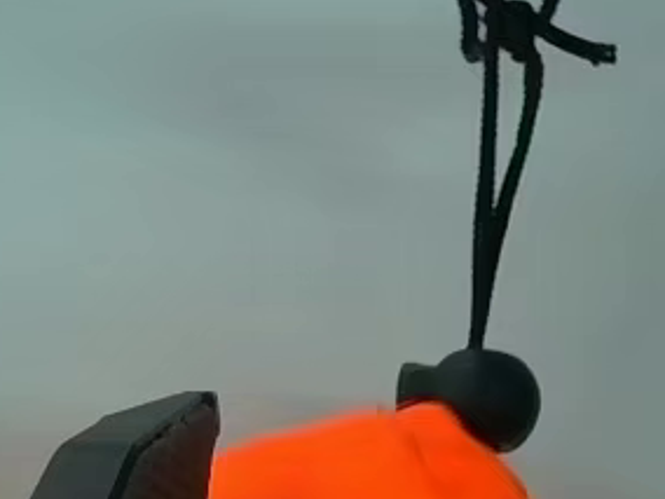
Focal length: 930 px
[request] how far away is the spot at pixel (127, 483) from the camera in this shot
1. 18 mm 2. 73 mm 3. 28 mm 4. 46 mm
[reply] 2.
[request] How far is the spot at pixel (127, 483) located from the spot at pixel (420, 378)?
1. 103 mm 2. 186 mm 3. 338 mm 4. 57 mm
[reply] 4.
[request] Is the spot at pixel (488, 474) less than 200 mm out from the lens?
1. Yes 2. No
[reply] 1.
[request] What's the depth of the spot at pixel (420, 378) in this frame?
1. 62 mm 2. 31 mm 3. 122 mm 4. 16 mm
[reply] 3.
